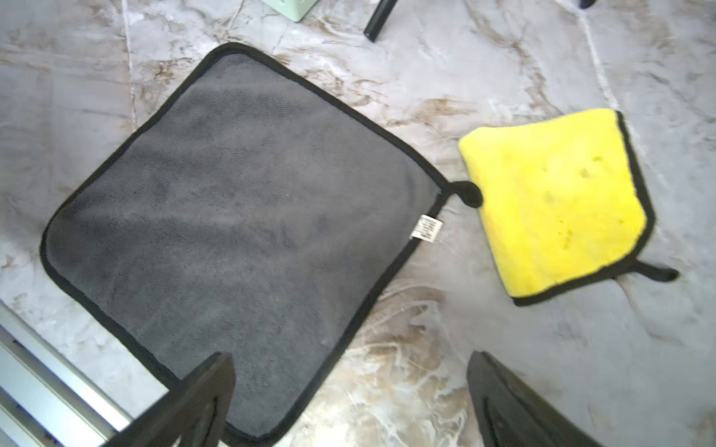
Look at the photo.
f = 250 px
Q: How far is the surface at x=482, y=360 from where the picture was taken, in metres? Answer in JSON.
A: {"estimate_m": 0.092}
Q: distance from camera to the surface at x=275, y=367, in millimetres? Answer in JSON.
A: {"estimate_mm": 213}
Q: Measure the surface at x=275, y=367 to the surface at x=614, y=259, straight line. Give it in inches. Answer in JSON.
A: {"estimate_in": 12.2}
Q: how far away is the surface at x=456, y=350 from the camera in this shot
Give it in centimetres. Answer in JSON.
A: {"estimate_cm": 22.1}
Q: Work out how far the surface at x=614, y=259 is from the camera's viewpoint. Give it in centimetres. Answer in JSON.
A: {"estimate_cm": 22.2}
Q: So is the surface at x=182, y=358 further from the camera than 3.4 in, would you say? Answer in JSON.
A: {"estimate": true}
